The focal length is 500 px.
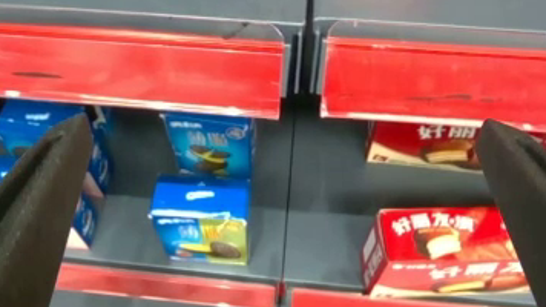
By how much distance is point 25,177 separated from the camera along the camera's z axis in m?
0.10

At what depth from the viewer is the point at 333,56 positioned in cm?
25.5

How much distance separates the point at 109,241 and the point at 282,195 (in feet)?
0.76

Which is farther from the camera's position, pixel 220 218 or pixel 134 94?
pixel 220 218

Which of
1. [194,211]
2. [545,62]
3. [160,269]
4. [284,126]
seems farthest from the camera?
[284,126]

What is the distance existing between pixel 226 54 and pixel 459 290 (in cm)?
46.0

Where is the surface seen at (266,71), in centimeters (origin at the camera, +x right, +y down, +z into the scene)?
(-0.4, -4.3, 25.9)

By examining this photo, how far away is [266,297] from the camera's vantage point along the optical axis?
24.83 inches

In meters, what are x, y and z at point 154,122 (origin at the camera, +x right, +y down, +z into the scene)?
(-0.172, -0.046, 0.714)

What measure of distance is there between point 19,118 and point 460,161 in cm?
55.7

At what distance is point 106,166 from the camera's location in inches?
25.58

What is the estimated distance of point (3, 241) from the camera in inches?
3.34

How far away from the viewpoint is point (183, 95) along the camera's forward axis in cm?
26.9

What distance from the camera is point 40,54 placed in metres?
0.25

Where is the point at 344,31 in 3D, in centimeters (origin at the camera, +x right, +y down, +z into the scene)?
(3.6, -6.2, 25.4)

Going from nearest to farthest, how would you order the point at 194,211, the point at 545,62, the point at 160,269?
the point at 545,62 → the point at 194,211 → the point at 160,269

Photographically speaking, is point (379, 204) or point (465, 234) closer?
point (465, 234)

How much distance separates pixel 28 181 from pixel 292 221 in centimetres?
56.9

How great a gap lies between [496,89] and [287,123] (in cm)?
47.6

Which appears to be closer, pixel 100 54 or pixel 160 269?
pixel 100 54

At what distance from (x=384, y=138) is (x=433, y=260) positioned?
194 millimetres

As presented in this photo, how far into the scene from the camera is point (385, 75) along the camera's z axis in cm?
26.3

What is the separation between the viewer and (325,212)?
0.67m
